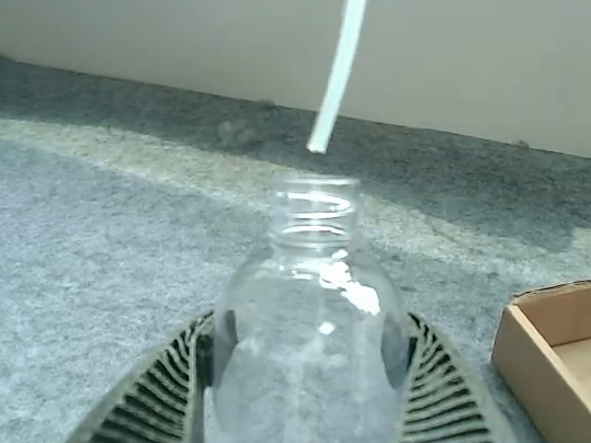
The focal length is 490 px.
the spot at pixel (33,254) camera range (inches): 13
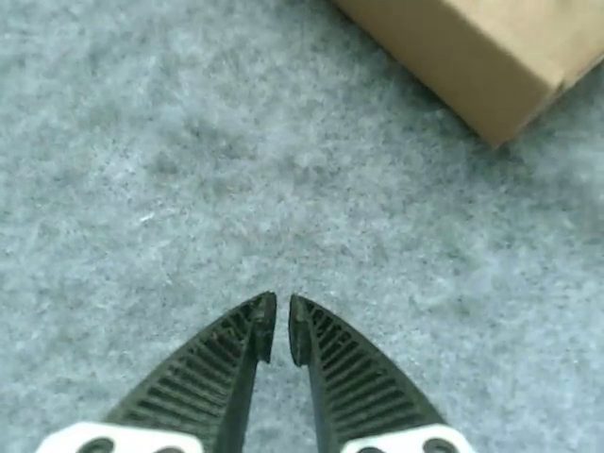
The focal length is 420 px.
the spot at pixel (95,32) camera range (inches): 6
